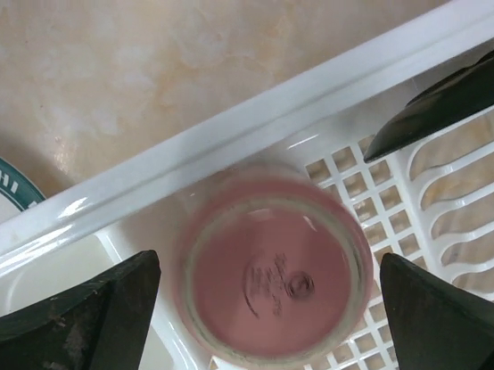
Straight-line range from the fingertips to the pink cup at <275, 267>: 1.1 cm.
